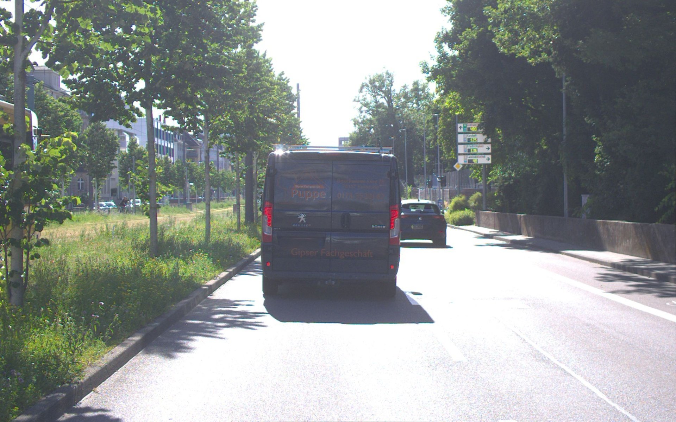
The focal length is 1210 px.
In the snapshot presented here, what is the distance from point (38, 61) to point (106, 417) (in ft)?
20.7

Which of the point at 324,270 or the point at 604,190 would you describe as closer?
the point at 324,270

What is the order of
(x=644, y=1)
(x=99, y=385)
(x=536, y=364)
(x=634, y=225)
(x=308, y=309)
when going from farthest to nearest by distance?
(x=644, y=1)
(x=634, y=225)
(x=308, y=309)
(x=536, y=364)
(x=99, y=385)

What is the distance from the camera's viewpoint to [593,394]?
9.55m

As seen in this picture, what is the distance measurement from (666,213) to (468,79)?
17.0 meters

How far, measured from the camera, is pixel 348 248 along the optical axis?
16.8 meters

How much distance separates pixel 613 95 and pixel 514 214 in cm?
1616

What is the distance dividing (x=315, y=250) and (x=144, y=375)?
6876 millimetres

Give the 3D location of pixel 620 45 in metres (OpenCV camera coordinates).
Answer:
(7.08, -3.98, 29.94)

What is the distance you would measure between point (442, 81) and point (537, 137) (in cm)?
1033

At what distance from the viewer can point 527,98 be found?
150 feet

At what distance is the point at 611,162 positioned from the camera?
3429 centimetres

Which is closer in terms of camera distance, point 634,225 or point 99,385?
point 99,385

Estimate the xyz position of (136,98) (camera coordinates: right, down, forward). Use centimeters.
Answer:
(-375, -201, 2268)

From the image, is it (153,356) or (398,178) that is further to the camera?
(398,178)

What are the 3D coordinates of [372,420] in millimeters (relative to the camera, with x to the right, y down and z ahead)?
(248, 1448, 8205)

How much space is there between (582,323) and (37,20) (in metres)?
7.33

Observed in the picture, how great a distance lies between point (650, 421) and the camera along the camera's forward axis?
8.34 metres

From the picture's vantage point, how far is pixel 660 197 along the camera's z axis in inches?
1204

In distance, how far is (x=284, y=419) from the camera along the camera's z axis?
27.2 ft

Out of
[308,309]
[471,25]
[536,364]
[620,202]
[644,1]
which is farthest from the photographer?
[471,25]

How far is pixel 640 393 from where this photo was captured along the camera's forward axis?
958cm

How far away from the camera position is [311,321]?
14480 mm
